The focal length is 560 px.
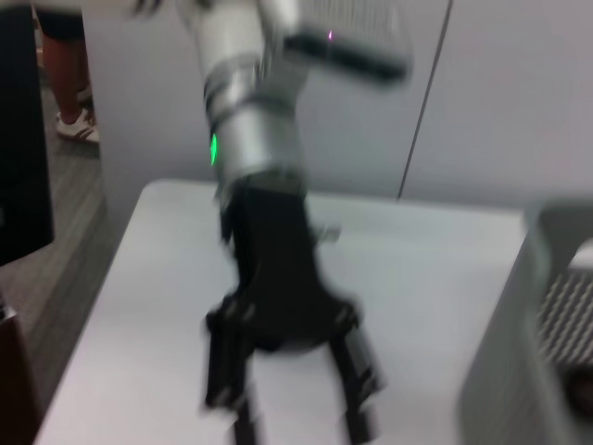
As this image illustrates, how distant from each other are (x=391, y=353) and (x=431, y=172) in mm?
278

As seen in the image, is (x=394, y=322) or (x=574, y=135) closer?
(x=394, y=322)

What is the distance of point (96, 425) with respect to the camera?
0.43 meters

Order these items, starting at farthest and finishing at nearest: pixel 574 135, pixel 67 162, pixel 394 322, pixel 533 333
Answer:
pixel 67 162
pixel 574 135
pixel 394 322
pixel 533 333

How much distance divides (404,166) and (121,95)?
13.88 inches

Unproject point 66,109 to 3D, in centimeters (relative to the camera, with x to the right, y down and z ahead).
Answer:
(-81.4, -40.1, 195.5)

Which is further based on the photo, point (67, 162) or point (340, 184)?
point (67, 162)

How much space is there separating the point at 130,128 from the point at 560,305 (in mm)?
523

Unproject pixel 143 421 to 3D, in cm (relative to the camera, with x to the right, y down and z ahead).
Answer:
(-12.2, 15.0, 43.3)

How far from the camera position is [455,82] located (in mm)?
608

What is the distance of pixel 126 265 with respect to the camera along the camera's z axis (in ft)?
1.83

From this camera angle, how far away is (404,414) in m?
0.46

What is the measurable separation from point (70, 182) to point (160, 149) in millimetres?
1227

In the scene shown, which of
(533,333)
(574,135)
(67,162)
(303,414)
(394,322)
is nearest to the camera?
(533,333)

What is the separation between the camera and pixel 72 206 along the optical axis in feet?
5.63

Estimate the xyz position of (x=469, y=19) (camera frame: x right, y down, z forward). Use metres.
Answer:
(0.166, -0.205, 0.562)

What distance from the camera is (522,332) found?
36.2 cm

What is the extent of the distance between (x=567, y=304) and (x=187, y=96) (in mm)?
459

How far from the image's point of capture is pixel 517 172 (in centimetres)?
68.7

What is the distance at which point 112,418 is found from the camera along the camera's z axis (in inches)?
17.05

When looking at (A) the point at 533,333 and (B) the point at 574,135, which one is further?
(B) the point at 574,135

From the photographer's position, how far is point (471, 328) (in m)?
0.54

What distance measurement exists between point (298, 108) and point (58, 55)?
1.42 meters
